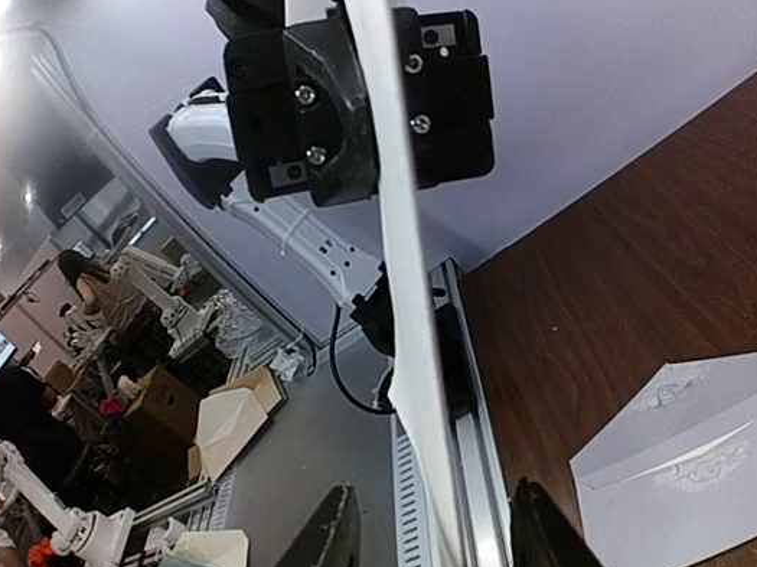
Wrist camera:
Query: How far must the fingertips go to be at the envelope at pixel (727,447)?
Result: I estimate 324 millimetres.
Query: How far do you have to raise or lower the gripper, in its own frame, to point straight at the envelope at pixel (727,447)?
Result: Shift 175 millimetres down.
